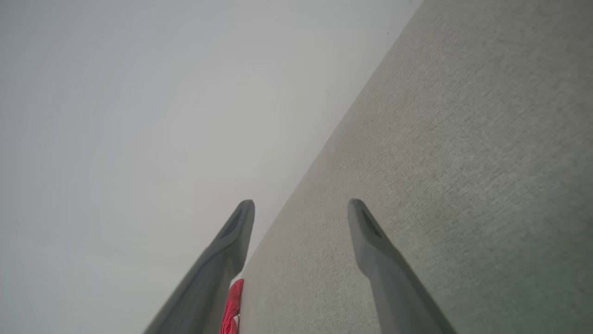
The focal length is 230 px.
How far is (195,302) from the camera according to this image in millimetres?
63

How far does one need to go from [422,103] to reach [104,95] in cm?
65.1

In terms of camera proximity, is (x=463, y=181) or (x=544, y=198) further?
(x=463, y=181)

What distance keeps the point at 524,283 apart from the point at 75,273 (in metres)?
1.290

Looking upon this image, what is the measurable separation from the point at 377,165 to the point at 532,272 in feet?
0.470

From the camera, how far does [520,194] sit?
0.122 m

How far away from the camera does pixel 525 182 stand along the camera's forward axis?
121mm

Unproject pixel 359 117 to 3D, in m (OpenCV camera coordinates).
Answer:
(0.088, -0.068, 0.321)

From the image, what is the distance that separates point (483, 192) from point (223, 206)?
2.215 feet

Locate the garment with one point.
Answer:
(232, 306)

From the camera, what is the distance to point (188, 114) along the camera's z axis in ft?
1.809

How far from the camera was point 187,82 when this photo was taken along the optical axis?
0.512m

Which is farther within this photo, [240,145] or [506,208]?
[240,145]

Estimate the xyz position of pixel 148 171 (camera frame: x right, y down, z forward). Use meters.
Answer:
(-0.414, 0.016, 0.635)

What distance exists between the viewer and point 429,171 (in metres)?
0.178

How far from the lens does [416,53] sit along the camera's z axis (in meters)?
0.251

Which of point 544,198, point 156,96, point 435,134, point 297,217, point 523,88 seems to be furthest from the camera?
point 156,96

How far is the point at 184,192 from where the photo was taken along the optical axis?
675mm
